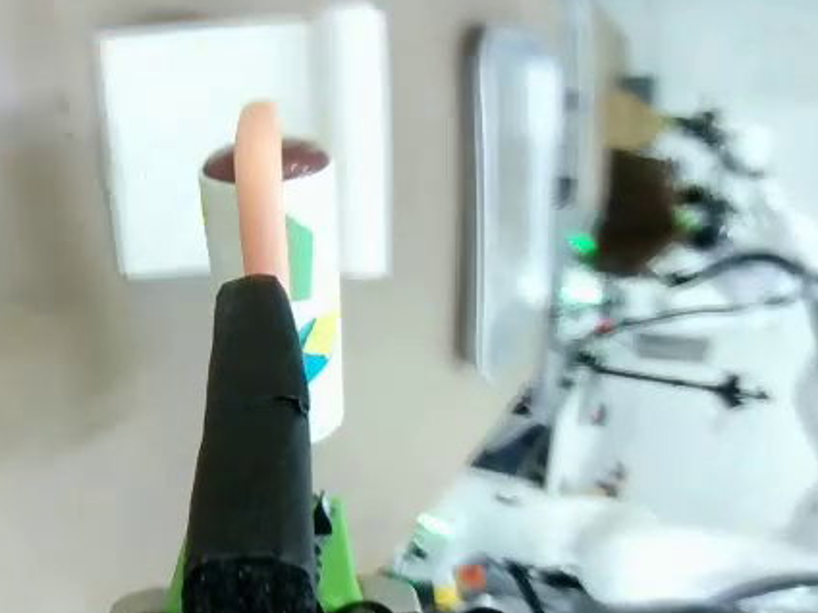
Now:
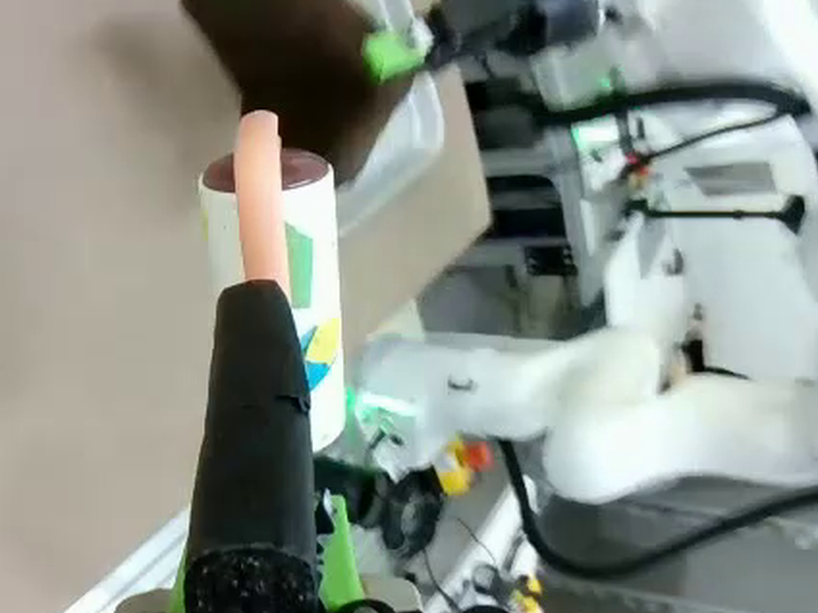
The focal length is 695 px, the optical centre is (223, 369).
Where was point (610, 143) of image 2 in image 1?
[592, 305]
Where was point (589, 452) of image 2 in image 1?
[618, 591]
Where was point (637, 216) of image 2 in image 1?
[581, 369]
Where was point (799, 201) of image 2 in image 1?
[735, 379]
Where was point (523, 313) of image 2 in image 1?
hidden
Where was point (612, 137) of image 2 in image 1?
[596, 300]
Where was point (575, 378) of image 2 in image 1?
[603, 525]
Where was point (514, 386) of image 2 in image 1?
[549, 524]
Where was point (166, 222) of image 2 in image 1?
[404, 343]
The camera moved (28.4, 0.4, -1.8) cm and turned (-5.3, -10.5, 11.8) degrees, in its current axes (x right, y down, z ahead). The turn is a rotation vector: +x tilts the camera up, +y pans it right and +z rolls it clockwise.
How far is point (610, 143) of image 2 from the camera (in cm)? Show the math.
Same point in image 1: (592, 305)
Lens distortion: too large to triangulate
Estimated depth ≈ 170.8 cm
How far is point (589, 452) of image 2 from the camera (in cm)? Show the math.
Same point in image 1: (618, 591)
Lens distortion: too large to triangulate
Estimated depth ≈ 70.8 cm
